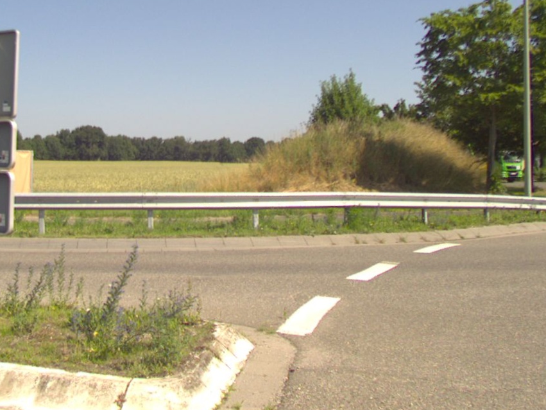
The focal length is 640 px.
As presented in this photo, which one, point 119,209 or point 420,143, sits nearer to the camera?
point 119,209

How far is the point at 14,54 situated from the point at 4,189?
960mm

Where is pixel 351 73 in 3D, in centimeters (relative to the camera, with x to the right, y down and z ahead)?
(521, -878, 4559)

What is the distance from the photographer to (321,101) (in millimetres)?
45093

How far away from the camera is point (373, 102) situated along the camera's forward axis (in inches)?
1795

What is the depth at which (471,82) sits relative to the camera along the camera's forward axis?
80.7ft

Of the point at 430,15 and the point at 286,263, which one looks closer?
the point at 286,263

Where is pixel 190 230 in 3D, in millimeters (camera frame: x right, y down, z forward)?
(-1545, 466, 11945)

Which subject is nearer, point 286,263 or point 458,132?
point 286,263

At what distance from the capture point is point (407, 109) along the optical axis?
67477 millimetres

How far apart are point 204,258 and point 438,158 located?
2141 cm

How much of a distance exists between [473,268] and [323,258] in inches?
79.3

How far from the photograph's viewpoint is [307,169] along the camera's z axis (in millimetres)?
25624

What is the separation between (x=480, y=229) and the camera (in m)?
14.3

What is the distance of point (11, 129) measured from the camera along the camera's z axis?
14.1ft

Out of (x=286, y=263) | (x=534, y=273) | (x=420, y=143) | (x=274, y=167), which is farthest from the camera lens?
(x=420, y=143)

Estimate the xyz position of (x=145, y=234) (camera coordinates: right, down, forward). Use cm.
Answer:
(-228, 53, 1140)

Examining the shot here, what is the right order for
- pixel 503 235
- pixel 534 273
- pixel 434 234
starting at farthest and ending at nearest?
pixel 503 235, pixel 434 234, pixel 534 273

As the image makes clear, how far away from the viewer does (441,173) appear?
28.4 metres

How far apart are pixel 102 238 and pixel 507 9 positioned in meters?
18.5

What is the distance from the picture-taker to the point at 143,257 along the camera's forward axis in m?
9.72

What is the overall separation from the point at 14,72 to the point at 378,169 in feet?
75.0

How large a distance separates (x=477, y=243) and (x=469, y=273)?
374cm
